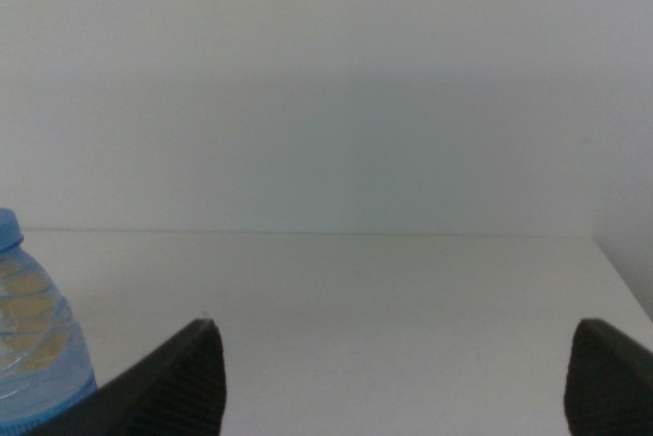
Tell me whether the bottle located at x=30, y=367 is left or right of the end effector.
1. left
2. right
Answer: 1.
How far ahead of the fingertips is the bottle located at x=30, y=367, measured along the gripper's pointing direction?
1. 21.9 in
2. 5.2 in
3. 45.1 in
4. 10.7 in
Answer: 2.
